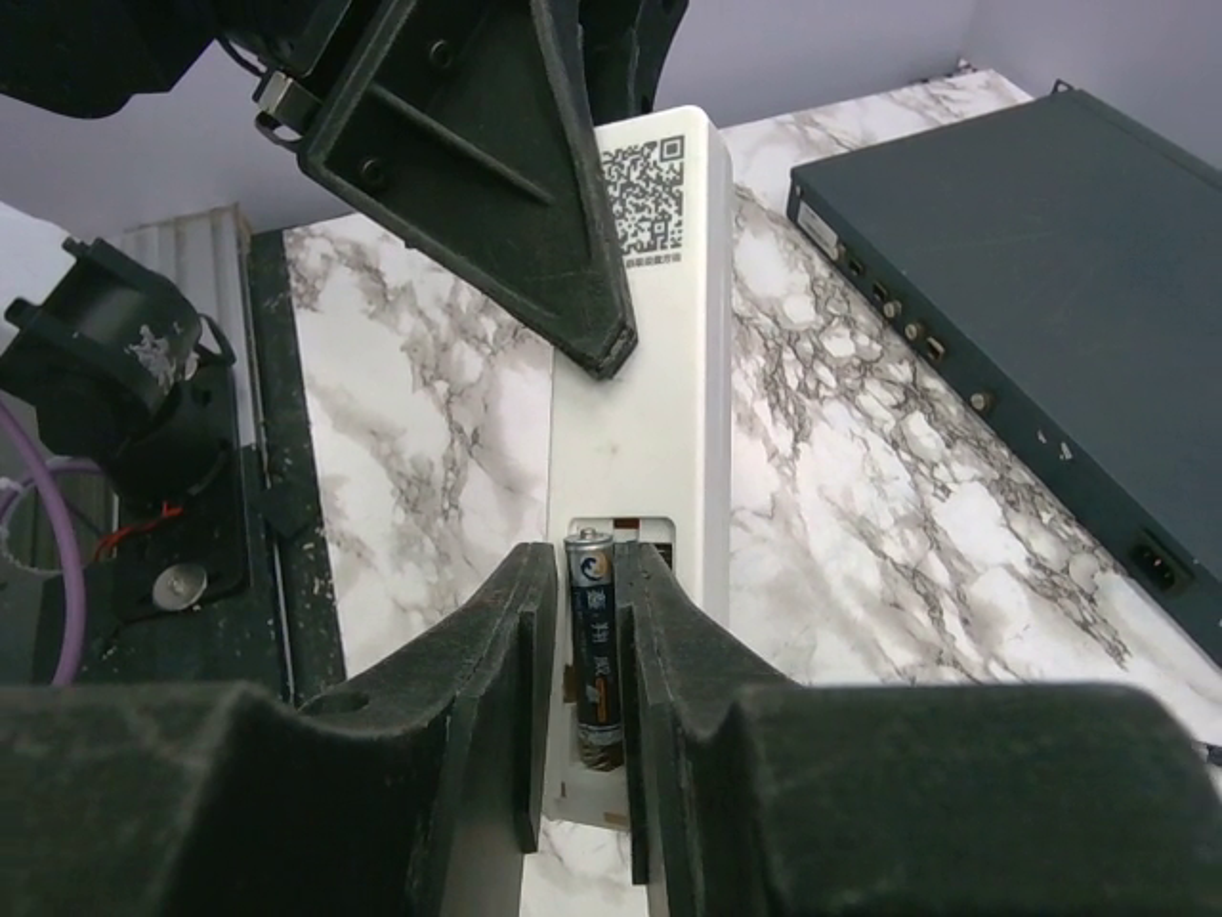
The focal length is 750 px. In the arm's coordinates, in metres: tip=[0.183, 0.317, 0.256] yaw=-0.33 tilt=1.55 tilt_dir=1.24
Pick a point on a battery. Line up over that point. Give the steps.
Battery: at (592, 549)
Spot straight below the gripper: (585, 561)
Error right in the picture ≈ 0.002 m
Error up in the picture ≈ 0.002 m
Picture right, in the arm's axes = (cos(yaw), sin(yaw)) = (cos(-0.33), sin(-0.33)) = (0.946, -0.324)
Picture up, in the arm's axes = (-sin(yaw), cos(yaw)) = (0.324, 0.946)
Move = error right · picture right + error up · picture up = 0.002 · (0.946, -0.324) + 0.002 · (0.324, 0.946) = (0.003, 0.001) m
Goal = tip + move = (0.183, 0.317) + (0.003, 0.001) = (0.186, 0.318) m
Length of the move = √(0.003² + 0.001²) = 0.003 m
Lined up already (within 0.02 m)? 0.003 < 0.02, so yes
